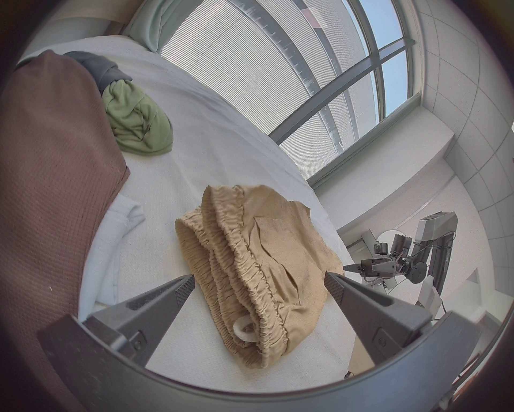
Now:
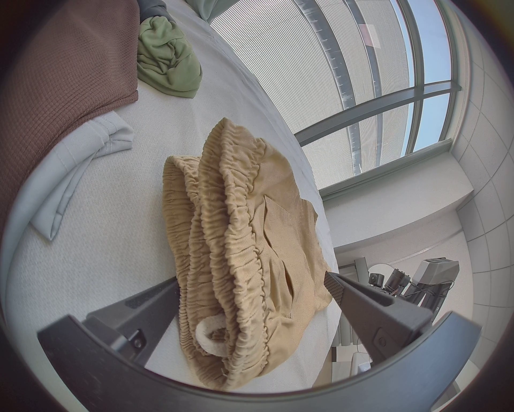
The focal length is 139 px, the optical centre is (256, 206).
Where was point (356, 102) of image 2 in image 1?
[320, 85]
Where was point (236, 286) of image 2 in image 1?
[249, 292]
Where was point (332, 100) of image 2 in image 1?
[297, 89]
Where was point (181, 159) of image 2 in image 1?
[187, 219]
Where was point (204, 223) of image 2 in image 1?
[219, 260]
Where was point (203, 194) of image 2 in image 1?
[212, 242]
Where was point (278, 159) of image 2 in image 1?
[256, 190]
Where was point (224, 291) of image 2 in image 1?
[244, 297]
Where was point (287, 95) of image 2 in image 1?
[251, 101]
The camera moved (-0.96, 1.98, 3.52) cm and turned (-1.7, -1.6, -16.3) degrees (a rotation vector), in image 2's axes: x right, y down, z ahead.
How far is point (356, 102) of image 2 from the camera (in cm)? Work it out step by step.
In image 1: (320, 85)
Lens distortion: too large to triangulate
Depth ≈ 99.9 cm
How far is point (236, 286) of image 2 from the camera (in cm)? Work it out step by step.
In image 1: (249, 292)
Lens distortion: too large to triangulate
Depth ≈ 5.4 cm
